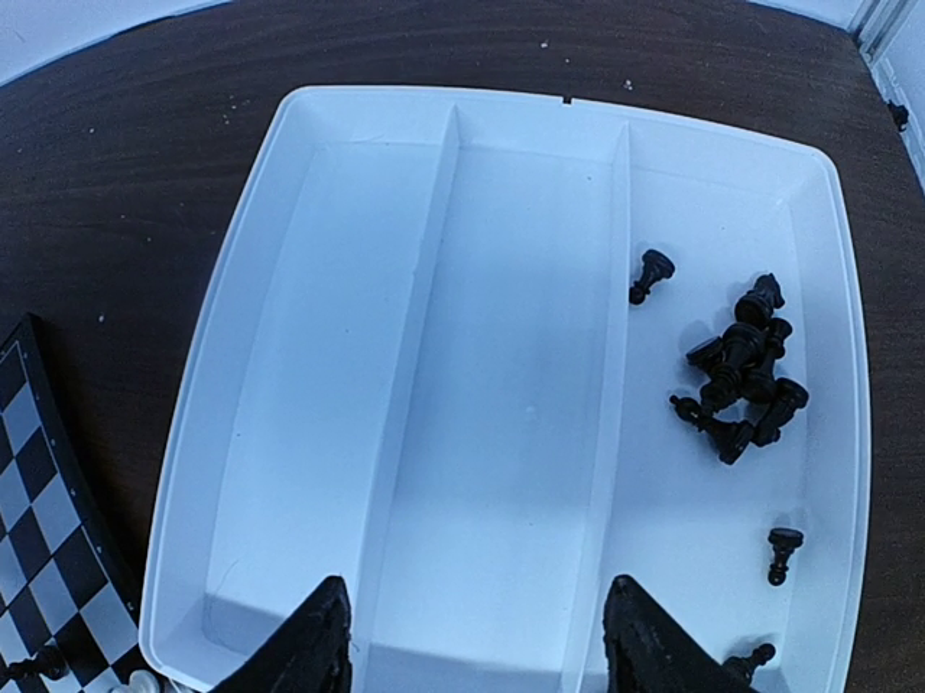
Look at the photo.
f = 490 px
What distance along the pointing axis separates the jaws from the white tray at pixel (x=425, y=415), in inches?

4.2

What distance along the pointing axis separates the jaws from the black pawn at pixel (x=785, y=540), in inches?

2.1

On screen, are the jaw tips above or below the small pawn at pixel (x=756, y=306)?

Below.

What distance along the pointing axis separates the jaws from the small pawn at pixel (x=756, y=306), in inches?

4.6

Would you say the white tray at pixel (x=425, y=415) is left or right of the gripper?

left

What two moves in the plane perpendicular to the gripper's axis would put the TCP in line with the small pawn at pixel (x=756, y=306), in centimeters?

12.2 to the right / 2.6 up

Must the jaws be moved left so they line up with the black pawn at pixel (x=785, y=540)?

No.

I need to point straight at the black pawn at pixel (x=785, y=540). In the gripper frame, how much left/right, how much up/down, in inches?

5.0 to the right / 2.1 down

